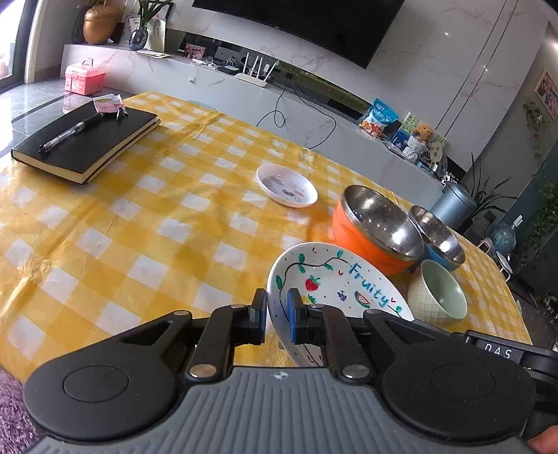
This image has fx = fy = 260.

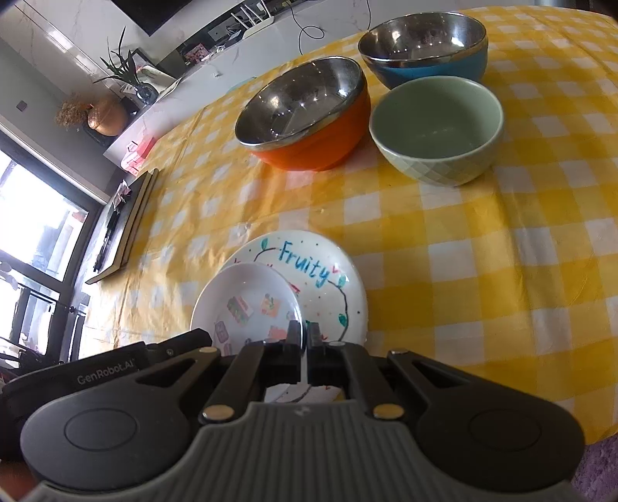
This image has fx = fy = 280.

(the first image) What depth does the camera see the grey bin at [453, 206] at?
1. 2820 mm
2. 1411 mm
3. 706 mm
2
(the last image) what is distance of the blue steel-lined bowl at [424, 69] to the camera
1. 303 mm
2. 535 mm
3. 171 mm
3
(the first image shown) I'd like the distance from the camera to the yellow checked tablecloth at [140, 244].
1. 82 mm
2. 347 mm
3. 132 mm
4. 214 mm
4
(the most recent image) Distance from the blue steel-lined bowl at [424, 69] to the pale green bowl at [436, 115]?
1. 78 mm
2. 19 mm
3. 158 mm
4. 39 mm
4
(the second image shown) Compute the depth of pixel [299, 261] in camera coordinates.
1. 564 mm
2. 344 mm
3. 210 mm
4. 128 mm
3
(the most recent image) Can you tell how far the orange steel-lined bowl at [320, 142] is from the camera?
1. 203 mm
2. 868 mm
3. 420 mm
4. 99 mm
1
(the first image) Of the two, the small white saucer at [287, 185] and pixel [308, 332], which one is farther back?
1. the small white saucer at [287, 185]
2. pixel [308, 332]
1
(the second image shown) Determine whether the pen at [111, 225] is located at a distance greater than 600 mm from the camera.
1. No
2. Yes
1
